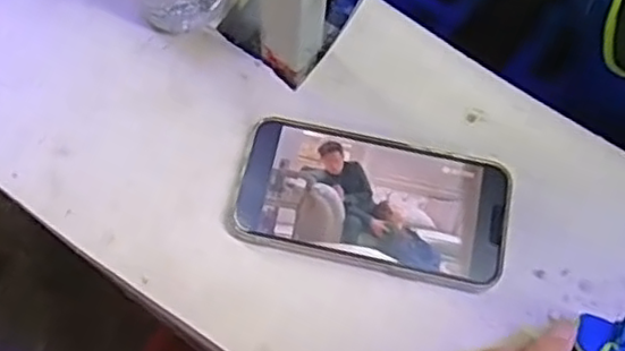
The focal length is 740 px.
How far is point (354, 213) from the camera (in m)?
0.449
